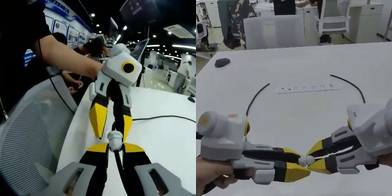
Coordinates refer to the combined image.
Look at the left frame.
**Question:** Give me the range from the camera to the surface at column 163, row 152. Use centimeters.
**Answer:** Roughly 16.7 cm

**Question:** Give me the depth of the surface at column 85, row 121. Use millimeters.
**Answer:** Roughly 304 mm

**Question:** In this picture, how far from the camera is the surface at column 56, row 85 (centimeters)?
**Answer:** Roughly 30.6 cm

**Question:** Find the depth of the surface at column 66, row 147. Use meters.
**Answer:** Roughly 0.207 m

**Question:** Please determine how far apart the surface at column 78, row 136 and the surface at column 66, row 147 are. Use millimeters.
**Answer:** Roughly 56 mm

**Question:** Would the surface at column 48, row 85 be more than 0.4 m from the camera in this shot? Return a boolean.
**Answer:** False

